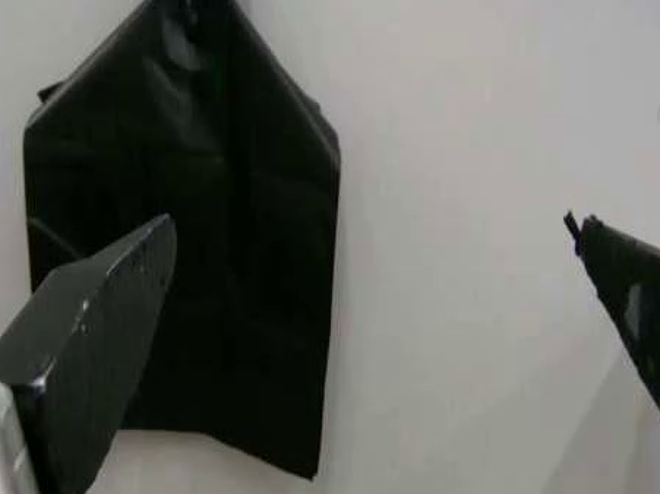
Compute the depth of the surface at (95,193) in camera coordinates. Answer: 0.458m.
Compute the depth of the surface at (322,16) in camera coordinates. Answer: 0.451m.
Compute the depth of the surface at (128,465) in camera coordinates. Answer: 0.564m.
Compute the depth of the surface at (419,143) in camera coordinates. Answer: 0.471m.
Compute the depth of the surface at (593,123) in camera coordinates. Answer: 0.459m.
